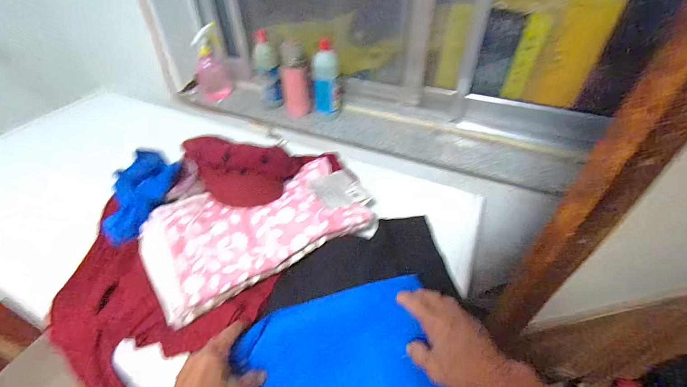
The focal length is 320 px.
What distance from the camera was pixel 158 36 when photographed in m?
0.895

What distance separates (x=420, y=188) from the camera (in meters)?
0.647

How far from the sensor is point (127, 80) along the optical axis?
1.362 meters

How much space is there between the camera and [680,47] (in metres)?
0.220

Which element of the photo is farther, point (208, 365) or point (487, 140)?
point (487, 140)

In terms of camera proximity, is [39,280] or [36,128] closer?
[36,128]

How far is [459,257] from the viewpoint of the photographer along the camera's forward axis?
532mm

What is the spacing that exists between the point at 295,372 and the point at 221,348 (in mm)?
97

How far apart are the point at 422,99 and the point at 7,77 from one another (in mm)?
1355

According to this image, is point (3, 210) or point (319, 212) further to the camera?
point (3, 210)

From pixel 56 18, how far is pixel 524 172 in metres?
1.539

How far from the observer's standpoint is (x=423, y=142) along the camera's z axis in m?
0.792

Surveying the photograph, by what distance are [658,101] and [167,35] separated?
1051mm

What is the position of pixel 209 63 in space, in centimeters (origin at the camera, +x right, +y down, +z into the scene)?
(-38.8, -37.9, 92.5)

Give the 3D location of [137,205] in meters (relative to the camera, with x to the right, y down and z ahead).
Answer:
(-0.324, 0.018, 0.500)

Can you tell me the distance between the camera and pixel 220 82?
965 mm

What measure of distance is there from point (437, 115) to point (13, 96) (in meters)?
1.421

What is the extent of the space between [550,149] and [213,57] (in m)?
0.928

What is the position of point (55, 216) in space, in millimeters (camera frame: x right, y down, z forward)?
(-857, 68, 947)

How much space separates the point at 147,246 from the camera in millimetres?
446

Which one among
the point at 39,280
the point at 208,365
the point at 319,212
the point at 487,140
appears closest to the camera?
the point at 208,365

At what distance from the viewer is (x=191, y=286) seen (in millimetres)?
408

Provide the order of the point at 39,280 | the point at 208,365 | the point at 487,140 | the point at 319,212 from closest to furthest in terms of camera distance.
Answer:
the point at 208,365
the point at 319,212
the point at 487,140
the point at 39,280
